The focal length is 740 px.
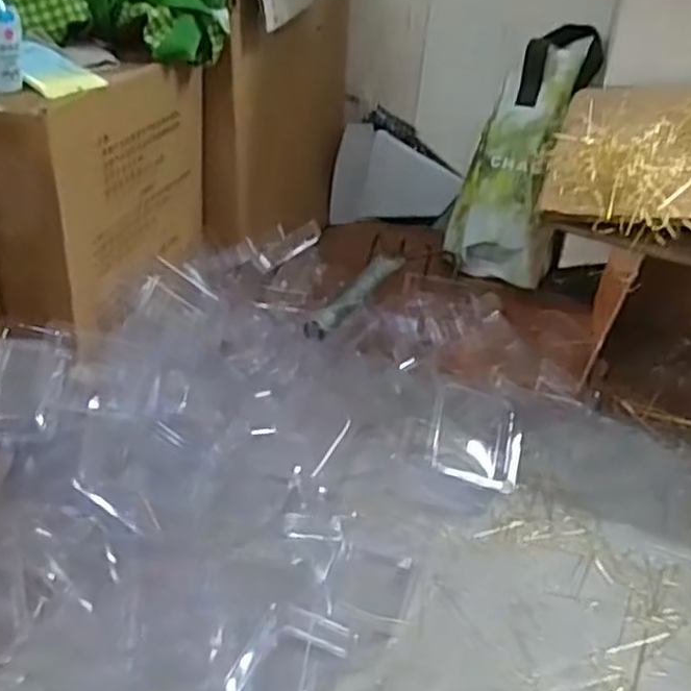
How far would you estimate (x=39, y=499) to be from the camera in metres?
0.54

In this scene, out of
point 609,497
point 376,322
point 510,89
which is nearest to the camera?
point 609,497

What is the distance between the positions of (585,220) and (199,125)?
419mm

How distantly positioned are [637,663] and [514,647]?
0.08 metres

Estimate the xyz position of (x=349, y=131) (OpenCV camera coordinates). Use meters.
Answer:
(0.005, -0.305, 1.050)

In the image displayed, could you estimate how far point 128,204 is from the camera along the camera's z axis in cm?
67.2

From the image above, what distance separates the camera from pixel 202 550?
20.47 inches

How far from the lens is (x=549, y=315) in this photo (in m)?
0.92

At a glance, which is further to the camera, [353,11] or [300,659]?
[353,11]

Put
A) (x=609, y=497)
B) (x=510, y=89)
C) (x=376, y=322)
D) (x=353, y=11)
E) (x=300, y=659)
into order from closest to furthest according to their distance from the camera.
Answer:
(x=300, y=659)
(x=609, y=497)
(x=376, y=322)
(x=510, y=89)
(x=353, y=11)

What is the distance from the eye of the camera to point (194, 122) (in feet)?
2.52

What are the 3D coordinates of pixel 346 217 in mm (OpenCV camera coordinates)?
(1, -192, 1105)

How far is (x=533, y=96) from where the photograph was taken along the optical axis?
0.91 metres

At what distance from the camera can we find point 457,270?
0.97 metres

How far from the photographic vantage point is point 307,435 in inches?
24.64

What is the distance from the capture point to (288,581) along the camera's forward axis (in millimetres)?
508

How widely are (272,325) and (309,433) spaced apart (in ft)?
0.48

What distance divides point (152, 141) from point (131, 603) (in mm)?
426

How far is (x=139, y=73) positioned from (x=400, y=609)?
1.632 feet

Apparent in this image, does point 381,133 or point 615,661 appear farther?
point 381,133

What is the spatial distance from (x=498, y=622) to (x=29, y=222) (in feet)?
1.50

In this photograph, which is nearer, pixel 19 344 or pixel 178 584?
pixel 178 584

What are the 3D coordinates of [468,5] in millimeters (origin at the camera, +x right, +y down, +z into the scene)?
(164, -455, 992)
